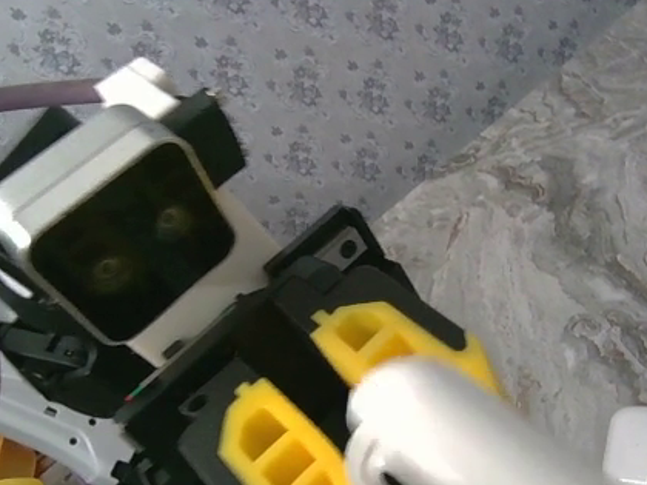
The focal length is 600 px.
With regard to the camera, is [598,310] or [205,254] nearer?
[205,254]

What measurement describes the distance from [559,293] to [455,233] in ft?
0.499

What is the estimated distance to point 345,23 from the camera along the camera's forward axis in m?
0.679

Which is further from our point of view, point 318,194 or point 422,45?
point 318,194

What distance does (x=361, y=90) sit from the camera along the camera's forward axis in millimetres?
718

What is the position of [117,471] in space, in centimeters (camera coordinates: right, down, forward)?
(-15.1, 16.8, 43.6)

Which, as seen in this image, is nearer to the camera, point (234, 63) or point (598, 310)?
point (598, 310)

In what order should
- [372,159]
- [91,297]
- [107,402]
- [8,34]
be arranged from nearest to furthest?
[91,297], [107,402], [8,34], [372,159]

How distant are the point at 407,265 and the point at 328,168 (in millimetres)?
183

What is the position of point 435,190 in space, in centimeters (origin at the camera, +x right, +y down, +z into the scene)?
(12.9, -6.0, 69.5)

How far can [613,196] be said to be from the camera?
0.525 meters

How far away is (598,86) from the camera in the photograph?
634 millimetres

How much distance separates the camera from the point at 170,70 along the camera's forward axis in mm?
650

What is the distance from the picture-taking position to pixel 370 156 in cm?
75.9

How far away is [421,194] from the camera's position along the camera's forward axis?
2.306 ft

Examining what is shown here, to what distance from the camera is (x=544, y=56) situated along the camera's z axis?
2.504 ft

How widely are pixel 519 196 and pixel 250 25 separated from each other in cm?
33.5

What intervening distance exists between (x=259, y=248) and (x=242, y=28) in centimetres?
52.9

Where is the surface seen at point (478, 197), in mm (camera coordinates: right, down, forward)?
(165, -47, 637)

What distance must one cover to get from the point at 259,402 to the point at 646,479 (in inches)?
12.07

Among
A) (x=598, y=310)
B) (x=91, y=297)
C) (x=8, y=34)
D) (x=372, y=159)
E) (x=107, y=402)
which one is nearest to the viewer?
(x=91, y=297)

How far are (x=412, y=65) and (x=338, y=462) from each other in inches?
25.90

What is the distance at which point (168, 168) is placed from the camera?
5.12 inches
